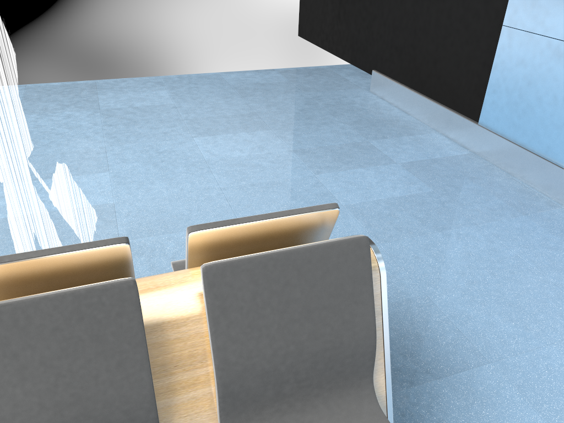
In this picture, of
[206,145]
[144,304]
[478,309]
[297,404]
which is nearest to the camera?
[144,304]

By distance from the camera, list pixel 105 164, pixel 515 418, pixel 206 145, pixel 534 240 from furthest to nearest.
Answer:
1. pixel 206 145
2. pixel 105 164
3. pixel 534 240
4. pixel 515 418

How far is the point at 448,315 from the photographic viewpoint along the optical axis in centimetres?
244

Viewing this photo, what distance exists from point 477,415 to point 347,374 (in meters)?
0.81

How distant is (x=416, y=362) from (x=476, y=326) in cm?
42

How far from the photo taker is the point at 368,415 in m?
1.49

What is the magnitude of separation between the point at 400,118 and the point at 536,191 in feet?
5.51

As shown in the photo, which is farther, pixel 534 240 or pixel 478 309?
pixel 534 240

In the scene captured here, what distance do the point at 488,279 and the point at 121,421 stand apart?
2134 mm

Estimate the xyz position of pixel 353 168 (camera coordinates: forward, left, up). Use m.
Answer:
(3.89, -0.57, 0.34)

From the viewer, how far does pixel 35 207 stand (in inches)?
87.0

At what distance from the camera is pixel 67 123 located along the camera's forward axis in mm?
4531

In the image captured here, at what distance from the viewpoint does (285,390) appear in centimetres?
141

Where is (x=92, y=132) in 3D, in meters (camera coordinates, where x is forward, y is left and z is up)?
(4.35, 1.69, 0.70)

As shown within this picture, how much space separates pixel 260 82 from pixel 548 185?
3.48m

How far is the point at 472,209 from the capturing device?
337 cm

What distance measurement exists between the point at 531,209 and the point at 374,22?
3.60m

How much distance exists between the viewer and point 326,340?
4.61ft

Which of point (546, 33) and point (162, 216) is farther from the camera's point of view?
point (546, 33)

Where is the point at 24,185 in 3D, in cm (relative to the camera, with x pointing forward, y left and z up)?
(212, 112, 11)

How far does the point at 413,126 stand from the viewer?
15.6ft

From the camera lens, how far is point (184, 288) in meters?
1.35

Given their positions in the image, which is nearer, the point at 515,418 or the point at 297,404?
the point at 297,404
